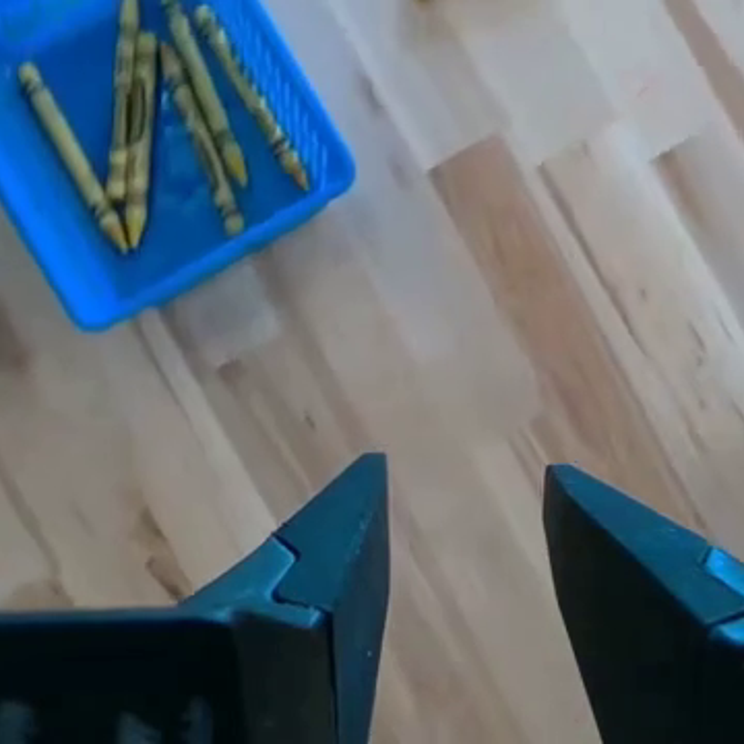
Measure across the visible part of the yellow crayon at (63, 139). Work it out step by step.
Actual size ≈ 9.0 cm
Edges: (23, 67), (124, 250)
Apparent size = sqrt((124 - 23)^2 + (250 - 67)^2) = 209 px
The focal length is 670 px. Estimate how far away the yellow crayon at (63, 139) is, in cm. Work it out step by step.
Depth = focal length * actual size / apparent size = 670 * 9.0 / 209 = 28.9 cm
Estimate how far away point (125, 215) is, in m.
0.28
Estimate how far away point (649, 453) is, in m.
0.30
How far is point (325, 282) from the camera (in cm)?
29.6
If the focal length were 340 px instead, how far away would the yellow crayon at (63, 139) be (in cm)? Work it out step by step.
Depth = focal length * actual size / apparent size = 340 * 9.0 / 209 = 14.6 cm
